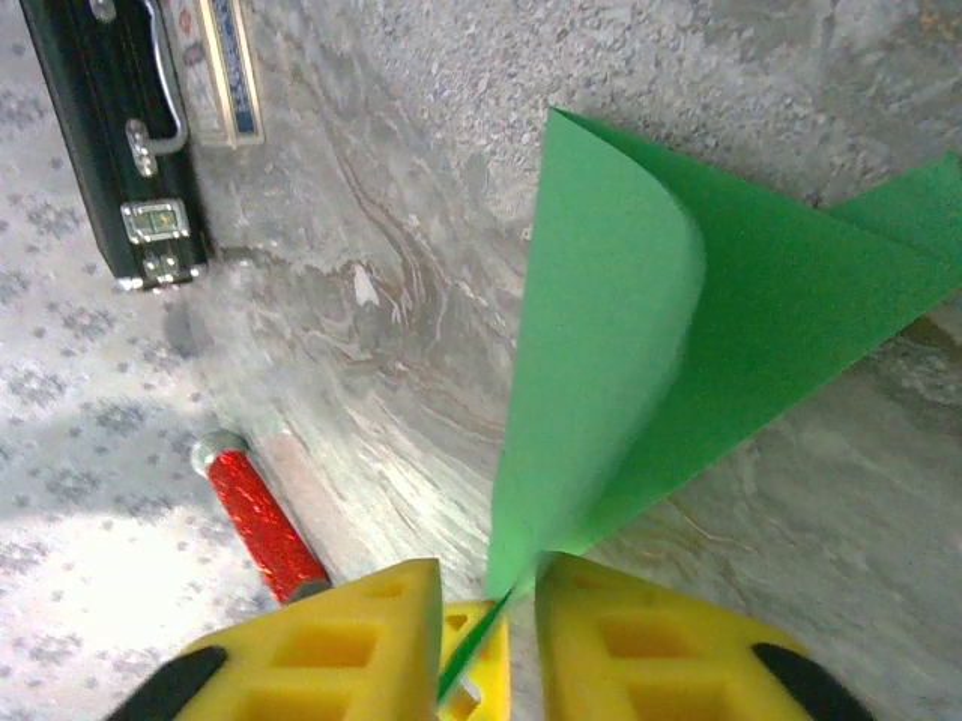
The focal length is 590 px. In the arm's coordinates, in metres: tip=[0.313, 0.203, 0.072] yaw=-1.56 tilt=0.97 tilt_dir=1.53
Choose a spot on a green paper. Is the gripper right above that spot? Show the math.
Green paper: at (809, 289)
Spot straight below the gripper: (702, 469)
Error right in the picture ≈ 0.015 m
Error up in the picture ≈ 0.043 m
Picture right, in the arm's axes = (cos(yaw), sin(yaw)) = (cos(-1.56), sin(-1.56)) = (0.011, -1.000)
Picture up, in the arm's axes = (-sin(yaw), cos(yaw)) = (1.000, 0.011)
Move = error right × picture right + error up × picture up = 0.015 × (0.011, -1.000) + 0.043 × (1.000, 0.011) = (0.043, -0.015) m
Goal = tip + move = (0.313, 0.203) + (0.043, -0.015) = (0.356, 0.188) m
Distance to move = √(0.043² + (-0.015)²) = 0.046 m
Lined up (within 0.02 m)? 0.046 ≥ 0.02, so no
